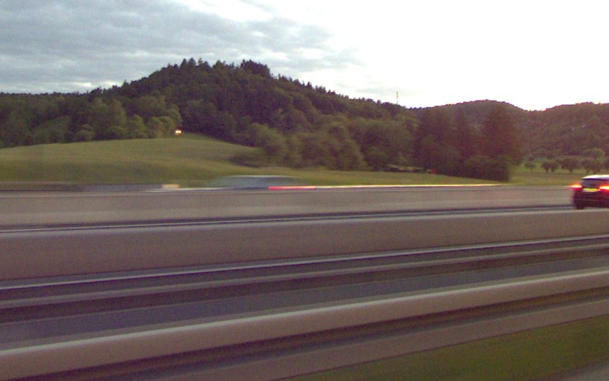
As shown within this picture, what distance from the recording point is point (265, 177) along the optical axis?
75061mm

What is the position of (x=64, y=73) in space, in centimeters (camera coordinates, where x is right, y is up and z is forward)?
(-203, 95, 498)

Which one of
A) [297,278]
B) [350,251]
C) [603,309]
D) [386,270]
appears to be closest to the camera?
[350,251]

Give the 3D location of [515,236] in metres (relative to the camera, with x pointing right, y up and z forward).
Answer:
(1.45, -0.30, 4.59)

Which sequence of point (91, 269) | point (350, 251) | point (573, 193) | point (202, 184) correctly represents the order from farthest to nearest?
1. point (202, 184)
2. point (573, 193)
3. point (350, 251)
4. point (91, 269)

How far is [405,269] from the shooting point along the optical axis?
25.3ft

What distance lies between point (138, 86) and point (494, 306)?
3.15 metres

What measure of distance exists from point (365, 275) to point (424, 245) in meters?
3.70

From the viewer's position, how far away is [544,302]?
4.48 m

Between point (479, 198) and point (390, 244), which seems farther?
point (479, 198)

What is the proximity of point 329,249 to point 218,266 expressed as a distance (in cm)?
66

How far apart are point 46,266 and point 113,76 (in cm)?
283

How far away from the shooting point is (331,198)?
24.1m

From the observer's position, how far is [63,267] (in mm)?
2557

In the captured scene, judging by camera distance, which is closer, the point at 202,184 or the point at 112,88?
the point at 112,88

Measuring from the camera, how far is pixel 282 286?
686cm

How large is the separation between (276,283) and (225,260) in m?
3.77

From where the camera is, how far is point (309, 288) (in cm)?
679

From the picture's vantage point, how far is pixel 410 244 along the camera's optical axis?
3853mm

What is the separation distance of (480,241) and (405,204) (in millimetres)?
22336

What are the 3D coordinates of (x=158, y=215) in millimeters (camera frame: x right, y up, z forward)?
(-4710, -782, 19456)

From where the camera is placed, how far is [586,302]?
15.6ft
